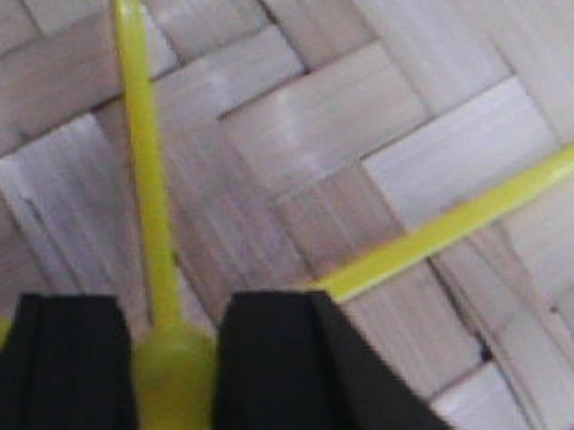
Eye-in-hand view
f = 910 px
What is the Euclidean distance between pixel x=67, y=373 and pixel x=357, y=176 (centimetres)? Just about 6.4 cm.
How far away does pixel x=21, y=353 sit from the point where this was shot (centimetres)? 9.8 cm, roughly.
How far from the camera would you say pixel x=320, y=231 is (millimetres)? 140 mm or so.
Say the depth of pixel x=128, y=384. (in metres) About 0.101 m from the camera.
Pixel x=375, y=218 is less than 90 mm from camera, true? nope
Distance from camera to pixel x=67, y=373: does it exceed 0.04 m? yep
